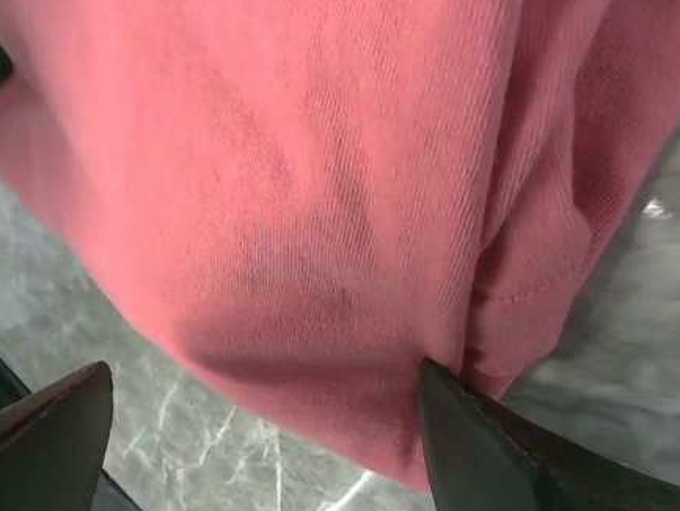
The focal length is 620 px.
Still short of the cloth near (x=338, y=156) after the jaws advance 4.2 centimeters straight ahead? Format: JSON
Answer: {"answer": false}
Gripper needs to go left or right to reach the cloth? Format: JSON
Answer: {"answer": "right"}
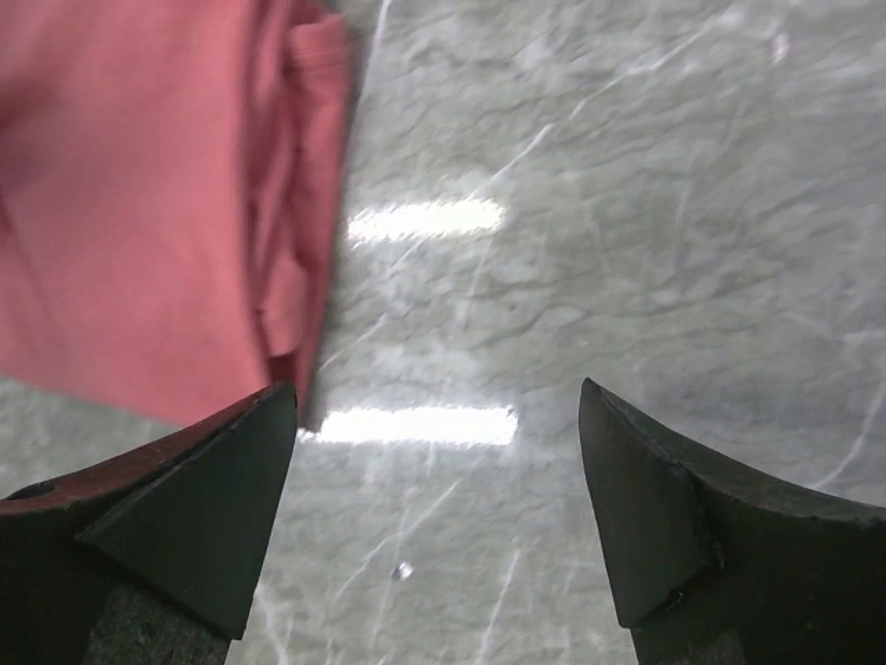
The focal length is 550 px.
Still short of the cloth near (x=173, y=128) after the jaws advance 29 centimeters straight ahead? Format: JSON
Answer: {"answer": false}
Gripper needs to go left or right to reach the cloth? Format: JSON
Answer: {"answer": "left"}
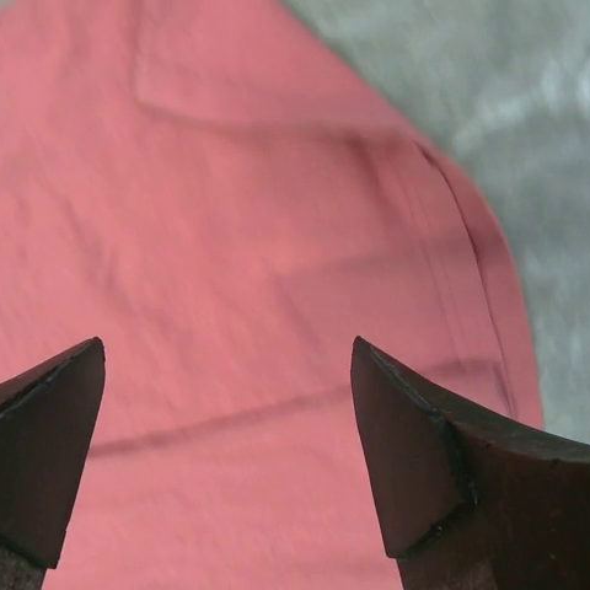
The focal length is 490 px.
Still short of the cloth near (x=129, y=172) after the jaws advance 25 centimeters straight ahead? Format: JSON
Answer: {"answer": false}
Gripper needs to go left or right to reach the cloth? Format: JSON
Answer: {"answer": "left"}
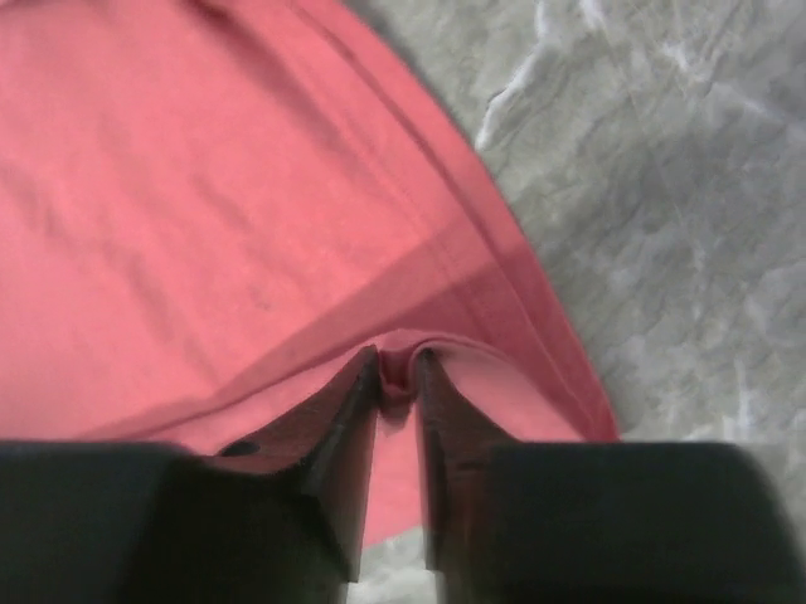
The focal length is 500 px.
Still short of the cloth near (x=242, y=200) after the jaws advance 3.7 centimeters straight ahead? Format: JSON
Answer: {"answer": true}
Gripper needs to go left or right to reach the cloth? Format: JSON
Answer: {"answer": "left"}
